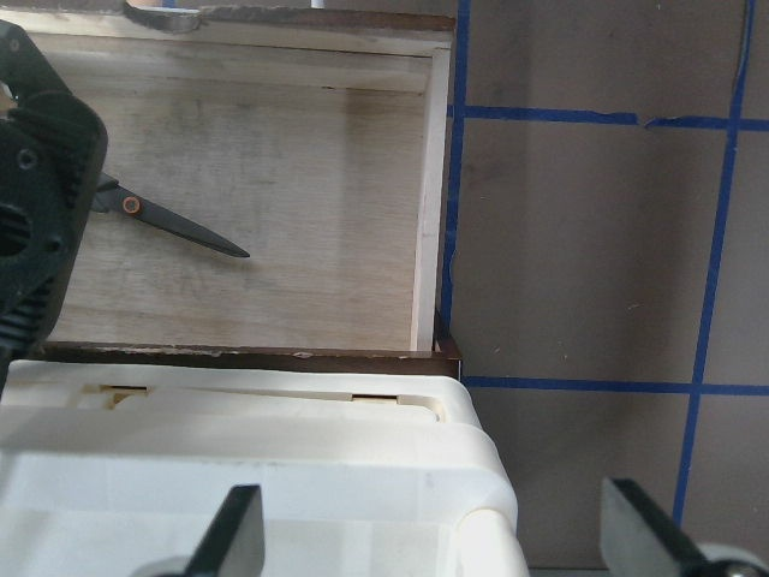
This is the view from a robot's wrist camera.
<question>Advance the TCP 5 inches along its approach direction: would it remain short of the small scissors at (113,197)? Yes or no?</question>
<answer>yes</answer>
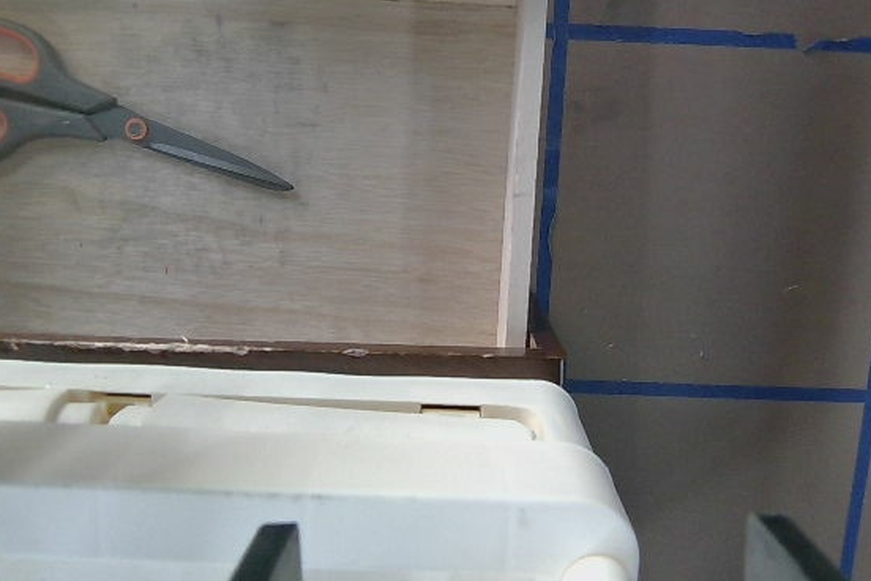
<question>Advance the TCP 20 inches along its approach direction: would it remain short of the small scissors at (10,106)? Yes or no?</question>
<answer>no</answer>
